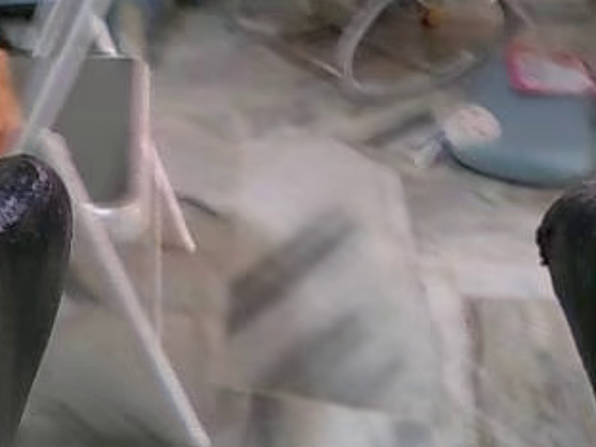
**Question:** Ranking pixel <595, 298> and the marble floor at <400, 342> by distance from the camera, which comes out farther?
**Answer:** The marble floor at <400, 342>.

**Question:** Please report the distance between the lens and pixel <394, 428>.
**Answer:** About 105 cm.

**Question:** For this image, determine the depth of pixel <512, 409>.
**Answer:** About 108 cm.

